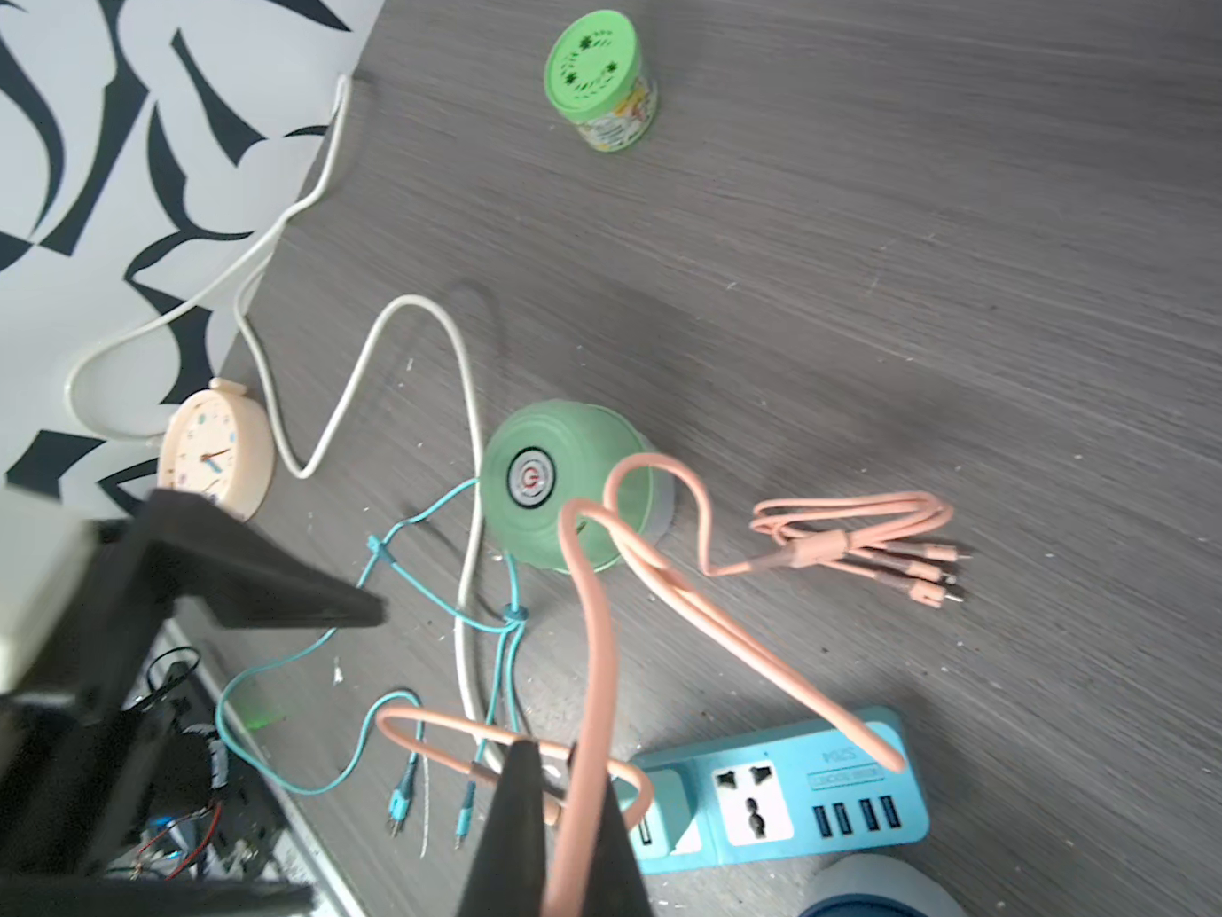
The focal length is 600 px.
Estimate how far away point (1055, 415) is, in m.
0.296
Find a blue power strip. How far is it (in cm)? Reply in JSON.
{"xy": [780, 794], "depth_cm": 29.7}
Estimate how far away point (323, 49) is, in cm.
62.5
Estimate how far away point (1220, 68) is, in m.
0.290
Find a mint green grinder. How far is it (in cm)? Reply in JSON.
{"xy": [561, 442], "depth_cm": 29.4}
